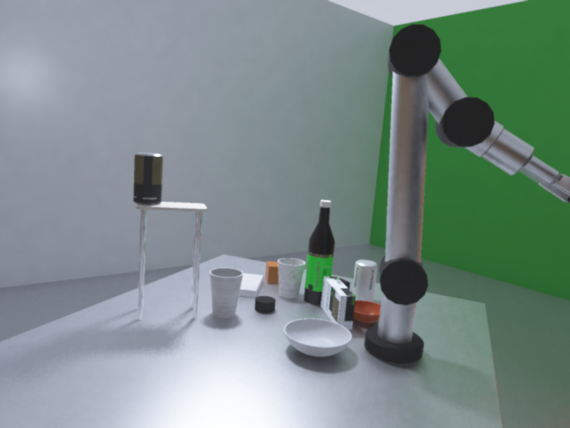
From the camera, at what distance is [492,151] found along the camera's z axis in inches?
36.18

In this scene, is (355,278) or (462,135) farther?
(355,278)

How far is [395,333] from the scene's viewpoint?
3.223ft

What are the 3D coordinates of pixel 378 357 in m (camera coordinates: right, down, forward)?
(0.207, 0.316, 0.977)

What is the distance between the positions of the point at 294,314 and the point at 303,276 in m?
0.370

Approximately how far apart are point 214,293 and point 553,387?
1.976m

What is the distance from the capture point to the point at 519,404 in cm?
202.3

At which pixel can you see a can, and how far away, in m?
(147, 178), 1.044 m

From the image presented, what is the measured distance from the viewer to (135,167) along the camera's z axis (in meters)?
1.051

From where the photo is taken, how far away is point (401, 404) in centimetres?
80.6

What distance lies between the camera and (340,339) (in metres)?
1.020

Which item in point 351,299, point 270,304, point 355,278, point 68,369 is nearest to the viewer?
point 68,369

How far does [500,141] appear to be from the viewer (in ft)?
2.981

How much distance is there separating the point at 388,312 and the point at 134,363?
21.53 inches

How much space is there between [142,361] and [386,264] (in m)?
0.549

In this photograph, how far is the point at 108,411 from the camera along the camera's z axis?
2.353 ft

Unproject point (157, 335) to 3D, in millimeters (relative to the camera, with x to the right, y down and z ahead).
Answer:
(-290, 277, 1005)

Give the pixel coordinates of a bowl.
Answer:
(366, 309)

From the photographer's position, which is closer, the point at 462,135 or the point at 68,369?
the point at 68,369
